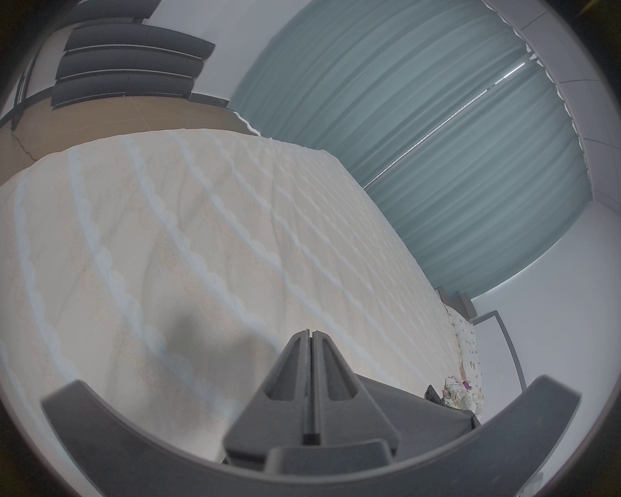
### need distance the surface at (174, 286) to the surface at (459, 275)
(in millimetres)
~2098 mm

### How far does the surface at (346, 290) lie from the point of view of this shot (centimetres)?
30.1 cm or so.

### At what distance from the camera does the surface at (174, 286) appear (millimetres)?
The depth is 125 mm.

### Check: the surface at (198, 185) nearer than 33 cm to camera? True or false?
true

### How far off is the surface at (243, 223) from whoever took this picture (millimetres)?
223 mm.

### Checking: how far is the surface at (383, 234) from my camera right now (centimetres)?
77.0 cm.

